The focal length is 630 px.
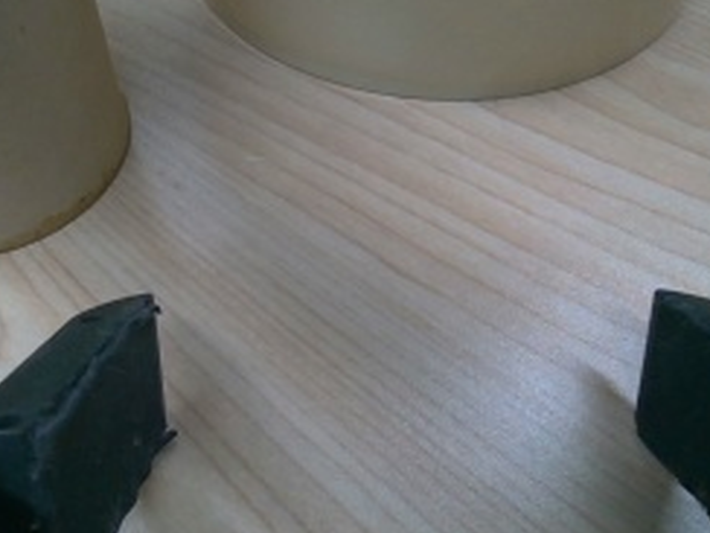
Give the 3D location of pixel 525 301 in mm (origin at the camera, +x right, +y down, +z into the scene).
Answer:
(30, 6, 114)

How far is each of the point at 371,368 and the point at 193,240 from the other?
0.042 meters

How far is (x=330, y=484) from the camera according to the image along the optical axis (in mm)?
97

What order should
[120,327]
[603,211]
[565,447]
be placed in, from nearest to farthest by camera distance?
[120,327] < [565,447] < [603,211]

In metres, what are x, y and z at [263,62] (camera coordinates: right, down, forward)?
(-0.021, -0.046, 0.144)

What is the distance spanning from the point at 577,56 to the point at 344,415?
0.294ft

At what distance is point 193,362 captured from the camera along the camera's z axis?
0.107 meters

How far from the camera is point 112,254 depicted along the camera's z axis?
0.386 ft

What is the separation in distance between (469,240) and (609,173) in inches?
1.34

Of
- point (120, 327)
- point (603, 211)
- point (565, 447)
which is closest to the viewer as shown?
point (120, 327)

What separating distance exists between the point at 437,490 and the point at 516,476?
0.013m

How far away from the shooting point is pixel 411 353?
10.8cm

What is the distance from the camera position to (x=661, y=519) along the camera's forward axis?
3.73 inches

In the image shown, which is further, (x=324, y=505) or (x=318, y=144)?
(x=318, y=144)

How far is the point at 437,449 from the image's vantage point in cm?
10.0

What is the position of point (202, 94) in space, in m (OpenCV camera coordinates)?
(-0.033, -0.038, 0.139)

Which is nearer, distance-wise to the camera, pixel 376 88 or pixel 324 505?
pixel 324 505

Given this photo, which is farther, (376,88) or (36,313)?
(376,88)

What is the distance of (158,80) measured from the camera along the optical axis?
0.463ft

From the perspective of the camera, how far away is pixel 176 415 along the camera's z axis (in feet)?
0.335

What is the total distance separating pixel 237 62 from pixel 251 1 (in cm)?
1.4

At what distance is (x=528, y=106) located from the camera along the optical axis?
138 mm
